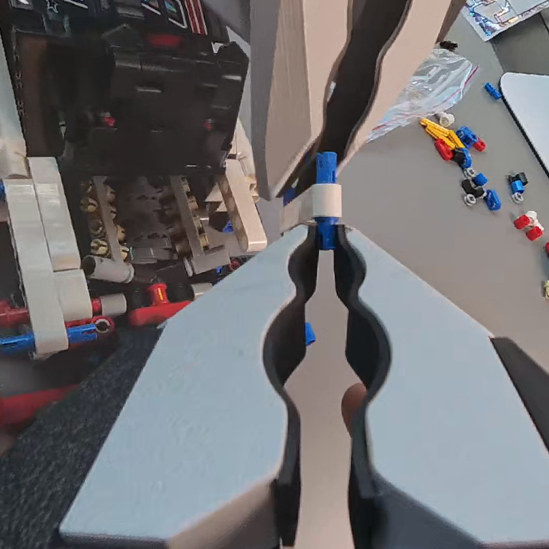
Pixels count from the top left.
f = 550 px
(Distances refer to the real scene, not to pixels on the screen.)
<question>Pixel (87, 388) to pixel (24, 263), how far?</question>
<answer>~9 centimeters.</answer>
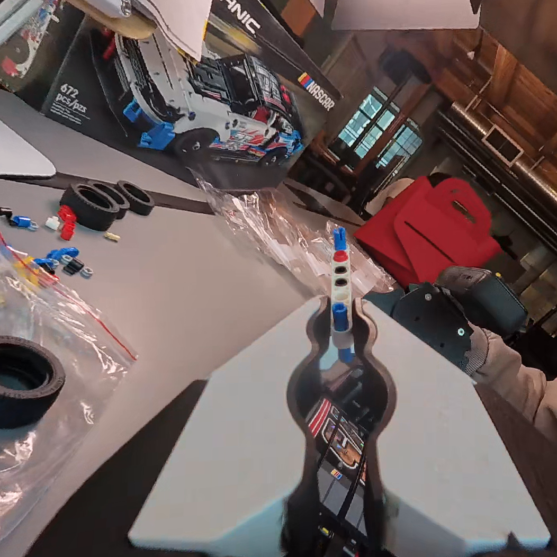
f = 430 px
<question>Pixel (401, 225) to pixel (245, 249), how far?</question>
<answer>~62 centimeters.</answer>
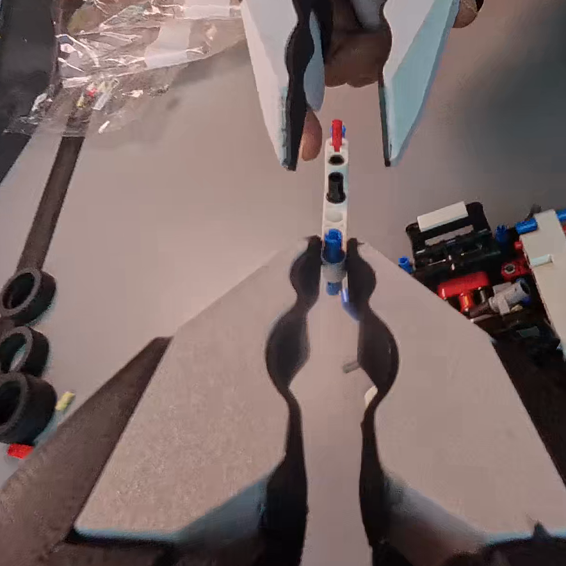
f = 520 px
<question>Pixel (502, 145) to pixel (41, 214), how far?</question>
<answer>~38 centimeters.</answer>
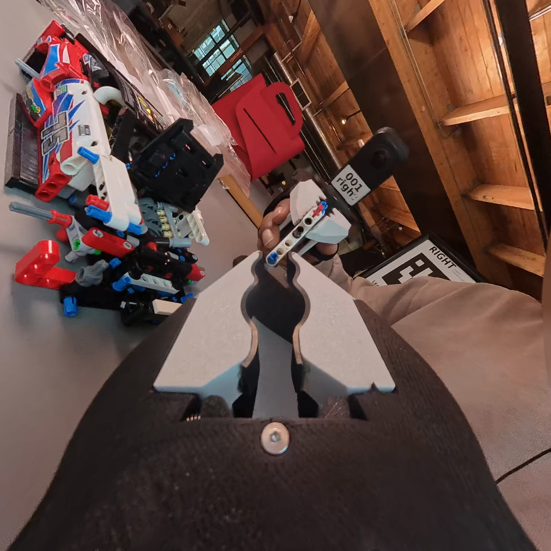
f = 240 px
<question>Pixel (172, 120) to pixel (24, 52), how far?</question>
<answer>~19 centimeters.</answer>
